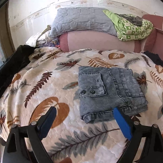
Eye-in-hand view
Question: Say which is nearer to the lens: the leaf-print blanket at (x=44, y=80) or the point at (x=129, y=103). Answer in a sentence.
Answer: That would be the point at (x=129, y=103).

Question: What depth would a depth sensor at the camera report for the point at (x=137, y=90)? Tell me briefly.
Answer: Depth: 200mm.

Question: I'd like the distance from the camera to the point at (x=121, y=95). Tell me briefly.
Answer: 190mm from the camera.

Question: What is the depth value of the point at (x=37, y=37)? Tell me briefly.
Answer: Estimated at 575mm.

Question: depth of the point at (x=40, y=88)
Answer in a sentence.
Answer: The point at (x=40, y=88) sits about 298mm away.

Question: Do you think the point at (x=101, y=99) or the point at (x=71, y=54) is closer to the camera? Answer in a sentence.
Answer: It's the point at (x=101, y=99).

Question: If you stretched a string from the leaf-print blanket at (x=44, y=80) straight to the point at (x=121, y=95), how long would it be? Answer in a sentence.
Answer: I get 324mm.

